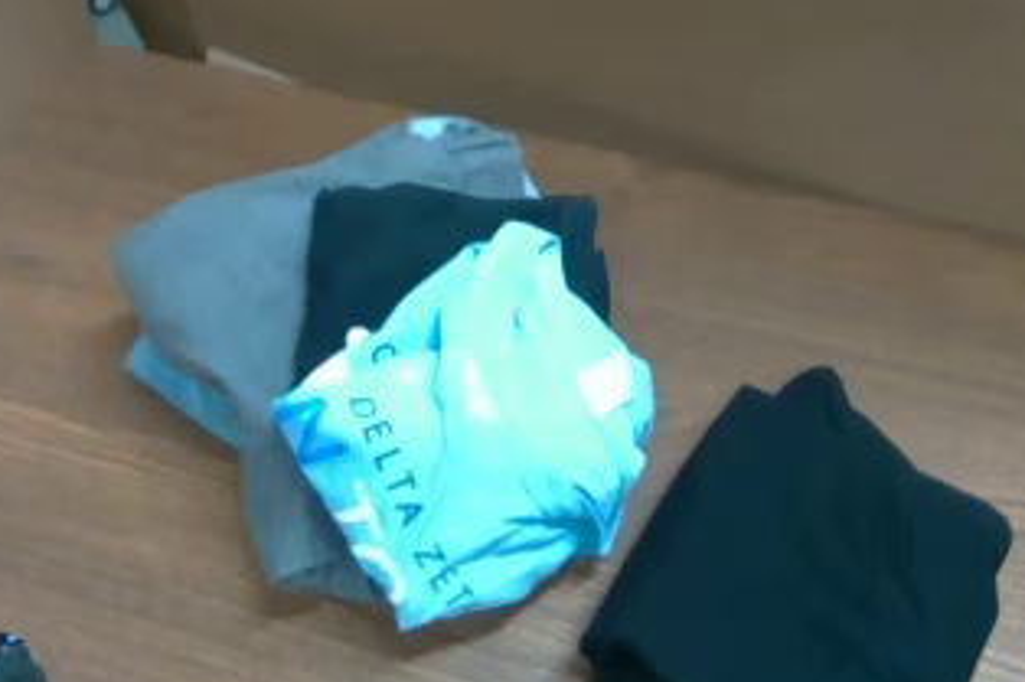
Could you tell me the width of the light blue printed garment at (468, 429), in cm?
About 18.8 centimeters across.

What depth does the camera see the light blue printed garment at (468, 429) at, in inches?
About 21.5 inches.

